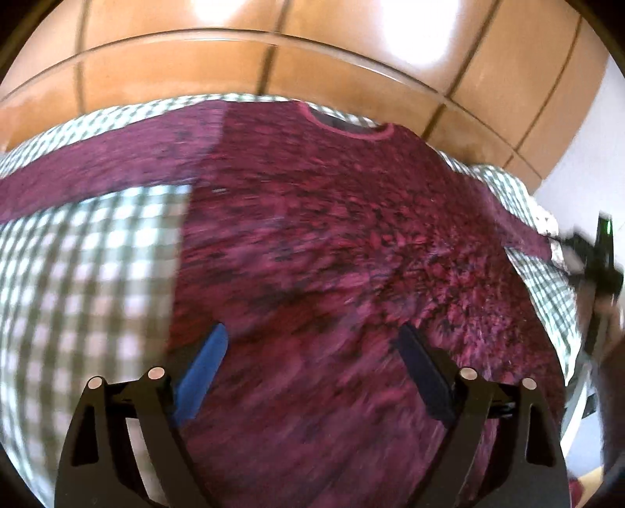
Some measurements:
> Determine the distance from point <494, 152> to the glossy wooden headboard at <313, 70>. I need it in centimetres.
66.0 centimeters
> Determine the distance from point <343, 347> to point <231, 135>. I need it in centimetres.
22.1 centimeters
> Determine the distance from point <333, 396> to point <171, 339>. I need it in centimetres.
9.2 centimeters
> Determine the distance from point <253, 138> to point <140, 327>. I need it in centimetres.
20.0 centimeters
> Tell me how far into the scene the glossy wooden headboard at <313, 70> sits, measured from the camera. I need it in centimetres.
32.3 centimeters
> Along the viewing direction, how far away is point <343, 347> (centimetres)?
12.6 centimeters
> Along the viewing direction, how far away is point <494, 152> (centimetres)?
57.5 centimeters
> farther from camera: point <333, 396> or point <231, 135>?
point <231, 135>
